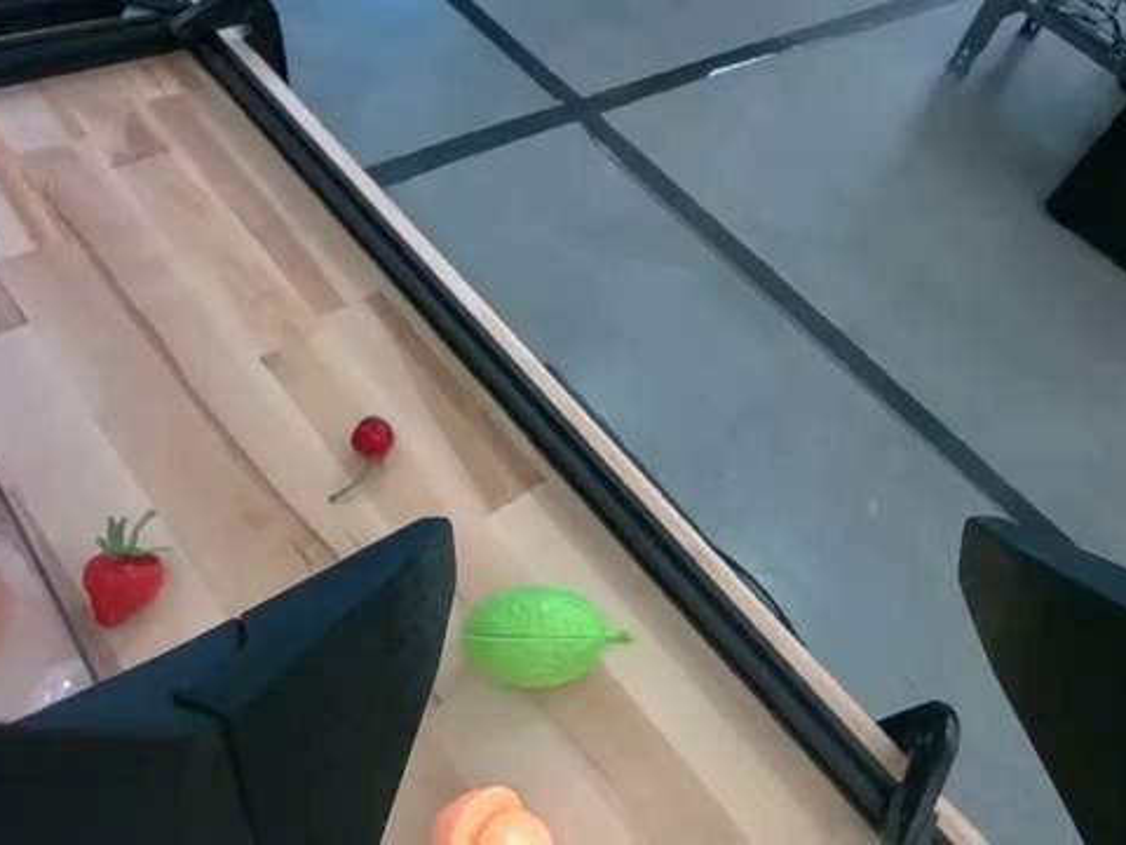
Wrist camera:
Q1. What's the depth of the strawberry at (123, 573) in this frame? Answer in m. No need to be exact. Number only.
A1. 0.35

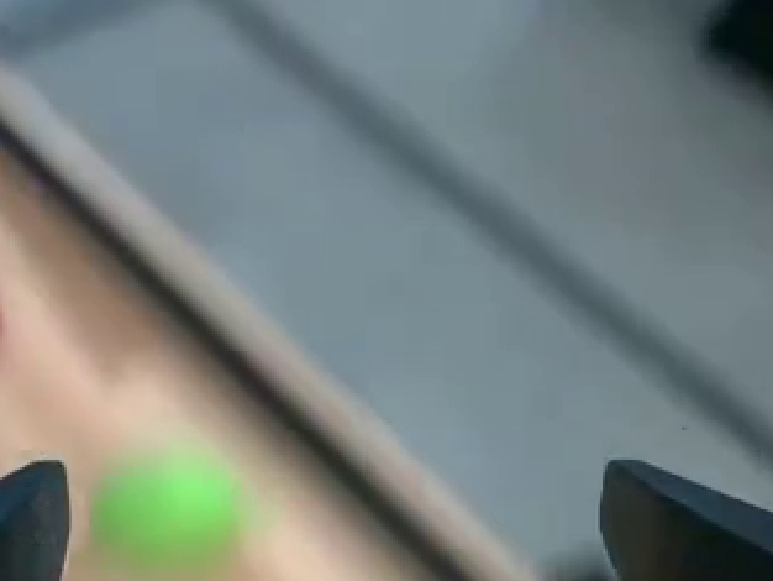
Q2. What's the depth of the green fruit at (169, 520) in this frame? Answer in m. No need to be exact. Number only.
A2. 0.36

